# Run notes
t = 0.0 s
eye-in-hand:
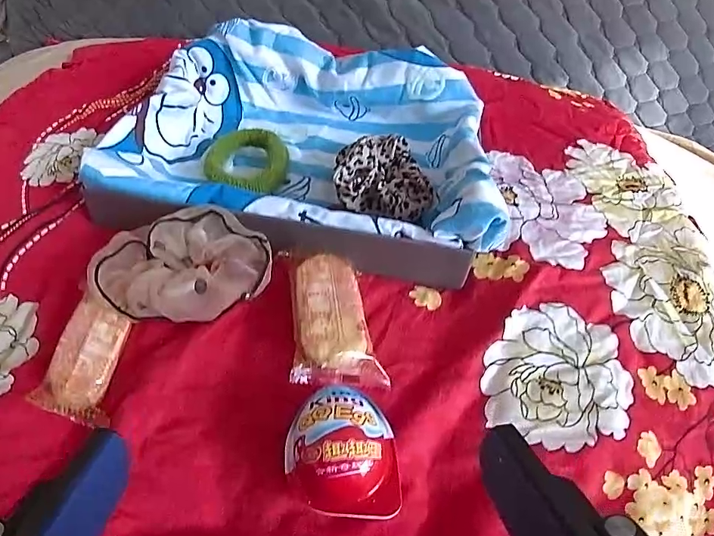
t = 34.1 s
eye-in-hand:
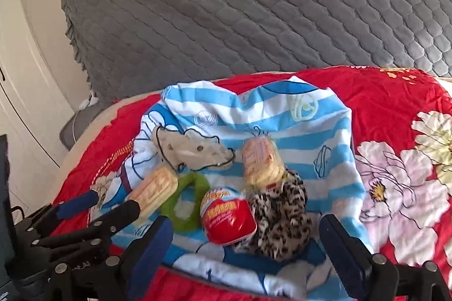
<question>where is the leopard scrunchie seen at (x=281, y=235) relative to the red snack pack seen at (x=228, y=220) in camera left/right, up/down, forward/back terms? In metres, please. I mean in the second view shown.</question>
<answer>right: 0.047, down: 0.013, back: 0.006</answer>
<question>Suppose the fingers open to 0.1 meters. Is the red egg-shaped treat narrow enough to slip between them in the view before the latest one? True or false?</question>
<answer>true</answer>
